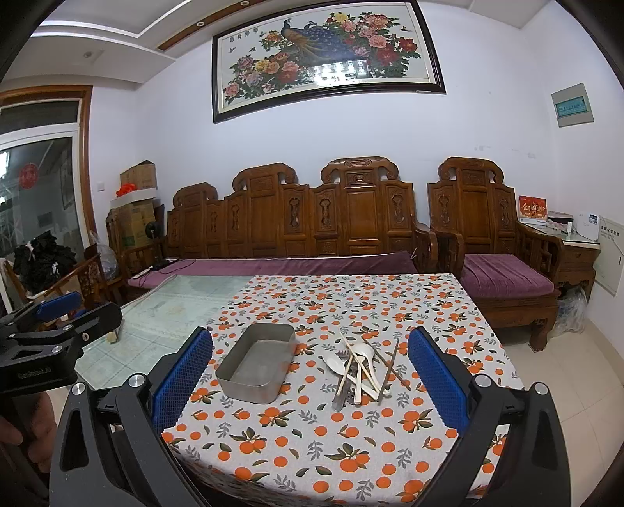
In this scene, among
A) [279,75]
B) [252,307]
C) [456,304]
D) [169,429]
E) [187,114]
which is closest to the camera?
[169,429]

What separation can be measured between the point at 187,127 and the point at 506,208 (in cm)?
268.3

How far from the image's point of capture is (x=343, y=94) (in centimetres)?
138.4

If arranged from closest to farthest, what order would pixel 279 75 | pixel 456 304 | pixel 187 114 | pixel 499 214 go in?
pixel 456 304 < pixel 499 214 < pixel 279 75 < pixel 187 114

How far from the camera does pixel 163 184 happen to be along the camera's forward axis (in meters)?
1.986

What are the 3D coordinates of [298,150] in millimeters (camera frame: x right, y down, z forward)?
(-86, -809, 1594)

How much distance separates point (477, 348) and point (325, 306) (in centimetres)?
46.9

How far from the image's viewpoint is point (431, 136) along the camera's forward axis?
1318 mm

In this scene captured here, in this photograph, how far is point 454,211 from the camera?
53.70 inches

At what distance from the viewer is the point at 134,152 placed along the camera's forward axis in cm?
196.0

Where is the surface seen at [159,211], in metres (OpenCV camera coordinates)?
(-1.531, -0.521, 2.050)

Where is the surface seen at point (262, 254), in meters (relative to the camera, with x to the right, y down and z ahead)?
(-0.354, -0.068, 1.746)

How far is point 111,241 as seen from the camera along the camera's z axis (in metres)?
1.705

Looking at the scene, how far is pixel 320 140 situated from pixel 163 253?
1.733 metres

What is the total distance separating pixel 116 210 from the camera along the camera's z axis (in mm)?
1666

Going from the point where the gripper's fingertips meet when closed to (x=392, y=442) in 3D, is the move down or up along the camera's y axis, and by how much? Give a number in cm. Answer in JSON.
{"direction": "down", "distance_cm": 24.7}

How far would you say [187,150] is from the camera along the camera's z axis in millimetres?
1810

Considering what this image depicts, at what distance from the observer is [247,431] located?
0.333m

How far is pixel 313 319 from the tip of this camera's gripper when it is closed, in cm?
56.6

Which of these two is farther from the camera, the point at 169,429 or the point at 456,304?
the point at 456,304

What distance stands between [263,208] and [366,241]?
0.774 meters

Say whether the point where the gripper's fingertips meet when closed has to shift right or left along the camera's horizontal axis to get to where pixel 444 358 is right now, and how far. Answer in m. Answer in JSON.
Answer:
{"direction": "right", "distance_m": 0.055}

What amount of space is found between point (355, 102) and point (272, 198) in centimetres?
93.2

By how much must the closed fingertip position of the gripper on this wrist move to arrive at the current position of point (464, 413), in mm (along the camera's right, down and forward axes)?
(51, 14, -73)

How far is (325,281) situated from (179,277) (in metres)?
0.787

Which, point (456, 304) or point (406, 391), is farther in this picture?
point (456, 304)

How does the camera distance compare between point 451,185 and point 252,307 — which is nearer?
point 252,307
